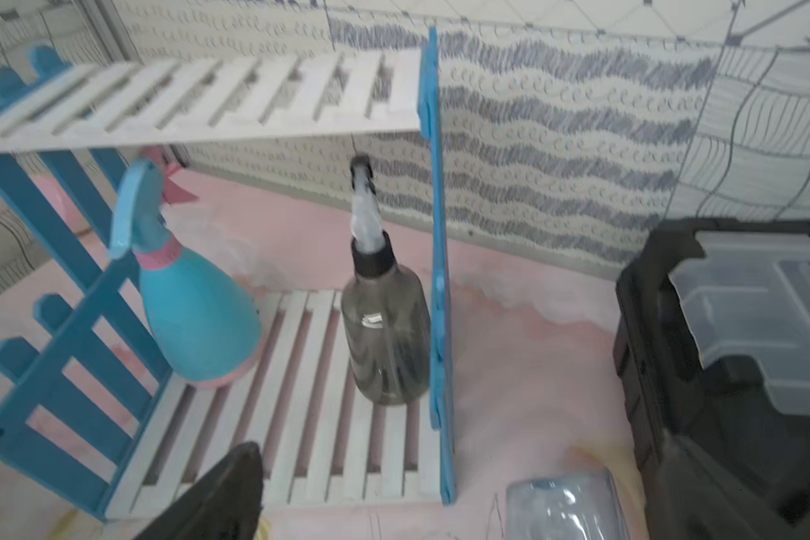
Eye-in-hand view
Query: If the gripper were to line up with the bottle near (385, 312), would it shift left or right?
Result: left
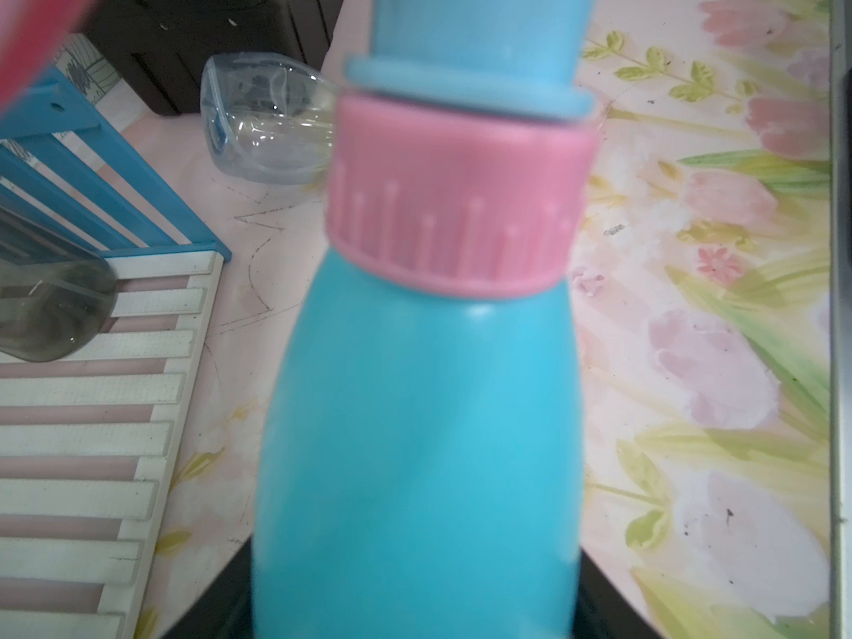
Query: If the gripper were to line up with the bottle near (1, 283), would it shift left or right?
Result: left
